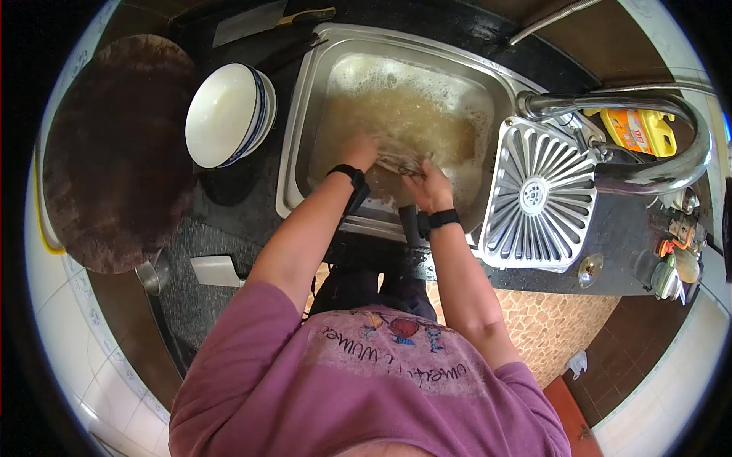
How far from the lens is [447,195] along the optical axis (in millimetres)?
398

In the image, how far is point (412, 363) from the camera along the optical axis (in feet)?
0.680

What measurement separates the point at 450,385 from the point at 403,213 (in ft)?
0.869

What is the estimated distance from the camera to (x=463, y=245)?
359 mm

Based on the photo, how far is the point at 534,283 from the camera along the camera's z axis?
518 millimetres

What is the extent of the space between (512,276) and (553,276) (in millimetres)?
154

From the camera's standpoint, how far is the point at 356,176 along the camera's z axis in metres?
0.391

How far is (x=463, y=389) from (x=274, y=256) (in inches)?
9.89

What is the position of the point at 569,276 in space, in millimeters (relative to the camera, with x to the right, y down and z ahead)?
(539, 131, 517)

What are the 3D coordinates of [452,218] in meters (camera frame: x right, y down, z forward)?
(0.113, -0.021, 0.379)

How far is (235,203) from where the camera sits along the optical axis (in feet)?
1.456

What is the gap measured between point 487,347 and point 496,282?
295mm

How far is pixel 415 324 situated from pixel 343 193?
229 millimetres

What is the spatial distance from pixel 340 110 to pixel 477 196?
0.376 meters

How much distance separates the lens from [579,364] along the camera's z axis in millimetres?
1508

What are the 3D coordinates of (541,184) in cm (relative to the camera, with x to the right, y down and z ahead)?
(39.8, -11.9, 48.8)

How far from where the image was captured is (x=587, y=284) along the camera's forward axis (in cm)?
48.9

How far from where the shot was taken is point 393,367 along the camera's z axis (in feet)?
0.598
